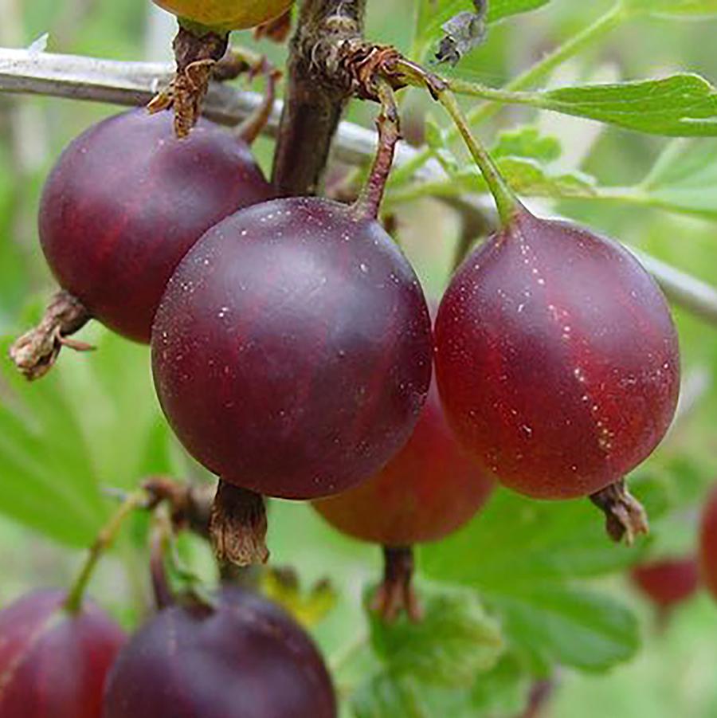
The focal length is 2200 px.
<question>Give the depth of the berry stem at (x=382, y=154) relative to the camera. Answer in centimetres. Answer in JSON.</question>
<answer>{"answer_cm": 13.4}</answer>
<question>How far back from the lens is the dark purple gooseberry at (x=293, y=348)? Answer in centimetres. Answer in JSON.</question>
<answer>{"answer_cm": 13.0}</answer>
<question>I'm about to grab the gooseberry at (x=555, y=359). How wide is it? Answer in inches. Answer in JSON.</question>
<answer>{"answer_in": 0.6}</answer>
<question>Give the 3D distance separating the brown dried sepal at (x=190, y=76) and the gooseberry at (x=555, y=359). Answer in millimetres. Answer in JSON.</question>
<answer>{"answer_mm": 28}</answer>
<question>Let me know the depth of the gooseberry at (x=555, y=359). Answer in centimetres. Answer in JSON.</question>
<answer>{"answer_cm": 13.4}</answer>
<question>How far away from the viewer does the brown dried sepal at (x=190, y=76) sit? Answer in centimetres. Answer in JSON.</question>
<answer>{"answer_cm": 13.5}</answer>
